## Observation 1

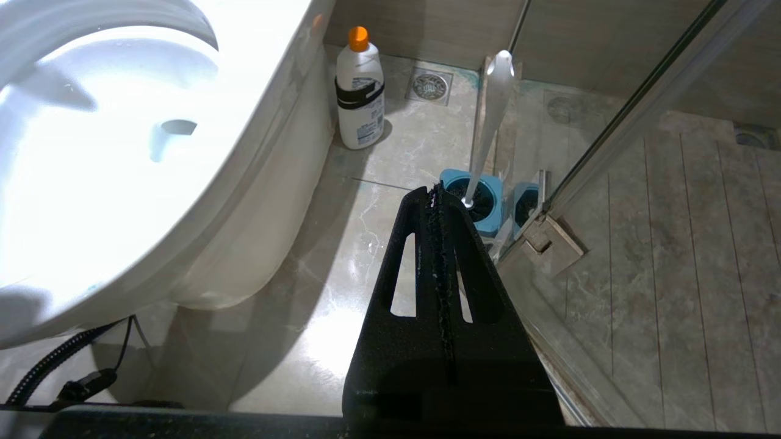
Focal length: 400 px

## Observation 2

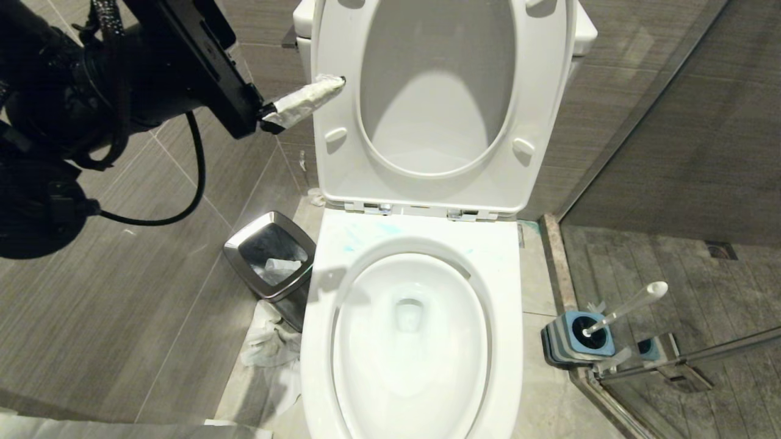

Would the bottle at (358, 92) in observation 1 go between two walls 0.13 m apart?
Yes.
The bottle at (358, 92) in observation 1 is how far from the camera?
0.660 m.
